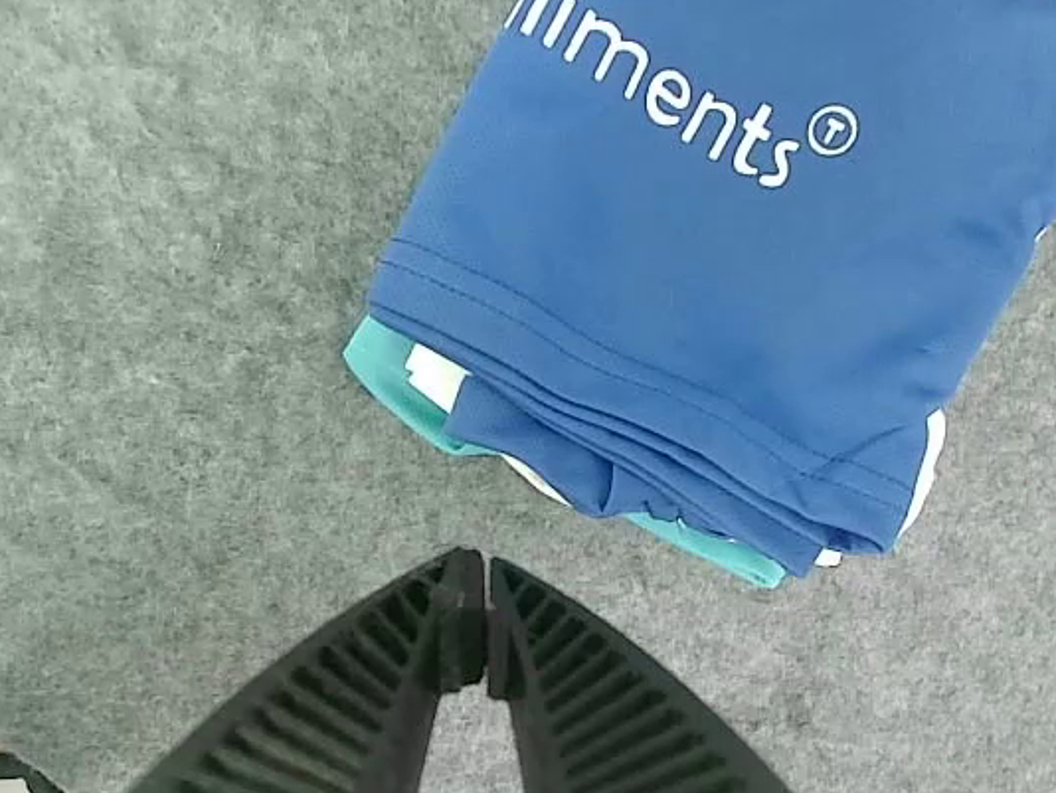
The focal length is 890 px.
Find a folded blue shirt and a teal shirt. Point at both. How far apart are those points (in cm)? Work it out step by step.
Folded blue shirt: pixel (746, 254), depth ≈ 22.9 cm
Teal shirt: pixel (412, 384), depth ≈ 24.0 cm
Difference across the image ≈ 9.4 cm
Depth difference = 24.0 - 22.9 = 1.1 cm
Total distance = √(difference across the image² + depth difference²) = √(9.4² + 1.1²) = 9.5 cm
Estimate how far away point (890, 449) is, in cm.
22.5
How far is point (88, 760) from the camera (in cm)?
26.3
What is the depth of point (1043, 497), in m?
0.344
